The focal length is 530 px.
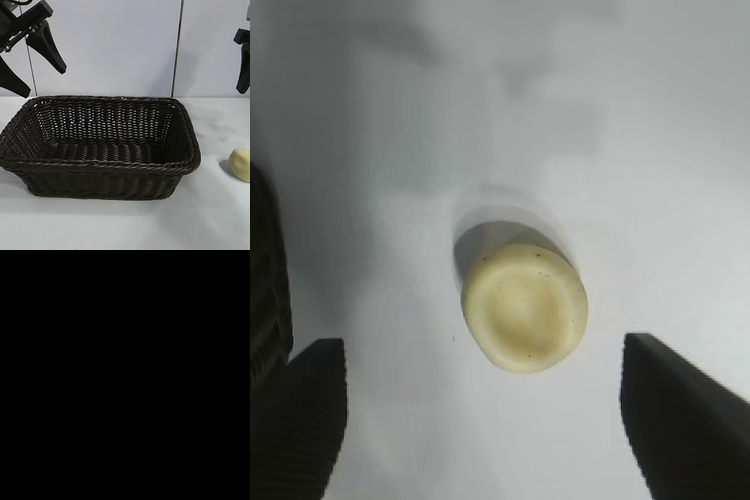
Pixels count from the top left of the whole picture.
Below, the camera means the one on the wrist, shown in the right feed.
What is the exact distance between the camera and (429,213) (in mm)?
263

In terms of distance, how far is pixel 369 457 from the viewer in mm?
314

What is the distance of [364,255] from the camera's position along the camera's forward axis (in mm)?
276

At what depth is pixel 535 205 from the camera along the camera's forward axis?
0.828 ft

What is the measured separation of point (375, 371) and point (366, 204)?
9.5 centimetres

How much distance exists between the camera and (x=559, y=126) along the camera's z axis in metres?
0.240

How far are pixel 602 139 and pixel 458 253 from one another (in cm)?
8.8

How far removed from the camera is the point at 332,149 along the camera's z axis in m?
0.262

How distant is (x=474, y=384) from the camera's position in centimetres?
28.7

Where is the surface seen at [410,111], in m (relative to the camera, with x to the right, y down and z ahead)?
(-0.043, -0.066, 0.249)

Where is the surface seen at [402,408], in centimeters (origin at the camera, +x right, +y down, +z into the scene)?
(-5.5, 8.9, 30.0)

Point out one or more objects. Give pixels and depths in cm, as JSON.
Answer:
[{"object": "pastry", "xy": [526, 309], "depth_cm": 24.3}]

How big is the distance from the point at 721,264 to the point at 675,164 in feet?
0.165

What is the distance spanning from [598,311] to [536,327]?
3.6 centimetres

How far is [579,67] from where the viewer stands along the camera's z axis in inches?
9.10
